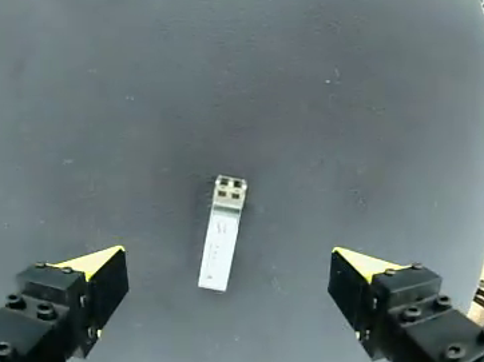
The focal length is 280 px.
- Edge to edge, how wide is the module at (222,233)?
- 14 mm
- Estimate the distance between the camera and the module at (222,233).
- 123 mm
